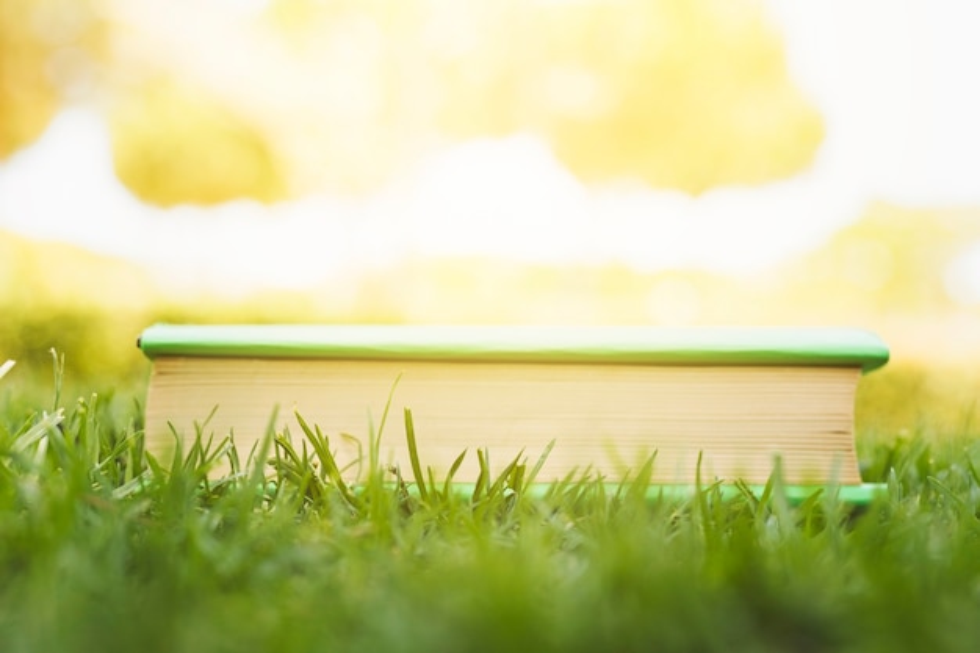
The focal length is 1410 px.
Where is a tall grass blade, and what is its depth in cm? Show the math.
Location: (415, 458)
Endpoints: (406, 409), (425, 501)
Apparent size = √((425 - 406)² + (501 - 409)²) = 94 px
Real size ≈ 1.7 cm
Distance from the camera = focal length · real size / apparent size = 1410 · 1.7 / 94 = 25.5 cm
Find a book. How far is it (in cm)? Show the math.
Location: (528, 393)
Endpoints: (152, 381), (853, 406)
Apparent size = √((853 - 152)² + (406 - 381)²) = 701 px
Real size ≈ 14.6 cm
Distance from the camera = focal length · real size / apparent size = 1410 · 14.6 / 701 = 29.4 cm
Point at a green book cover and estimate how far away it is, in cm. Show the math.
Location: (528, 343)
Endpoints: (140, 343), (885, 349)
Apparent size = √((885 - 140)² + (349 - 343)²) = 745 px
Real size ≈ 15.3 cm
Distance from the camera = focal length · real size / apparent size = 1410 · 15.3 / 745 = 29.0 cm
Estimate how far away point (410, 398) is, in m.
0.294
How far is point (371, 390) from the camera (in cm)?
29.2
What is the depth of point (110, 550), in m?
0.212
